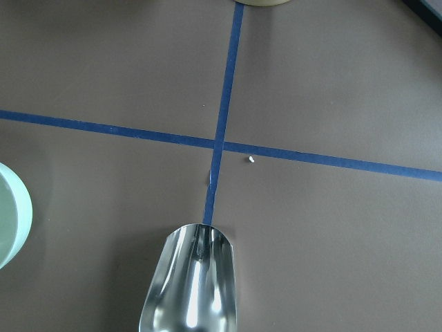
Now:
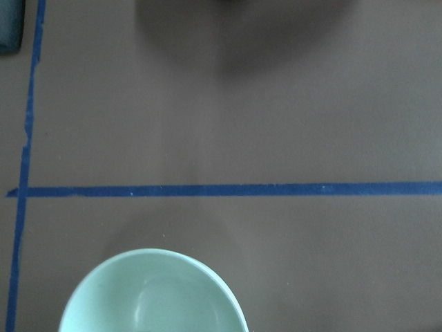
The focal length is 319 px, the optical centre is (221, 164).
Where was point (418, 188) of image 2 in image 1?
[171, 138]
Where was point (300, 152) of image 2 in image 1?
[99, 101]
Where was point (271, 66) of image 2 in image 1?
[91, 32]
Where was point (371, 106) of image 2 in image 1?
[153, 75]
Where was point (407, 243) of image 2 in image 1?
[156, 173]
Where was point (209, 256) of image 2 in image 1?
[25, 166]
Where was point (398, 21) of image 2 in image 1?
[184, 15]
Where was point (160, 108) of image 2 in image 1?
[3, 49]
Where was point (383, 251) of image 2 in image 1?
[141, 176]
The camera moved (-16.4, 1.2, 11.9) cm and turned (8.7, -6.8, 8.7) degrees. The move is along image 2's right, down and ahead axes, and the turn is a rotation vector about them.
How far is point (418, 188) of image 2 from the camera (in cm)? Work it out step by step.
Same point in image 1: (171, 138)
Lens distortion: small
Without the rotation = (171, 138) rotated by (-8.7, 6.8, -8.7) degrees = (210, 191)
Disparity in x = 210 − 418 = -208 px
Pixels from centre = 210 − 221 = -11 px
Depth = (focal length × move right − pixels from centre × move ahead) / disparity = (319 × (-16.4) − (-11) × 11.9) / (-208) = (-5231.6 − (-130.9)) / (-208) = -5100.7 / (-208) = 24.5 cm
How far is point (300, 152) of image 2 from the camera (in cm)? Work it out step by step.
Same point in image 1: (99, 101)
Lens distortion: small
Without the rotation = (99, 101) rotated by (-8.7, 6.8, -8.7) degrees = (138, 167)
Disparity in x = 138 − 300 = -162 px
Pixels from centre = 138 − 221 = -83 px
Depth = (focal length × move right − pixels from centre × move ahead) / disparity = (319 × (-16.4) − (-83) × 11.9) / (-162) = (-5231.6 − (-987.7)) / (-162) = -4243.9 / (-162) = 26.2 cm
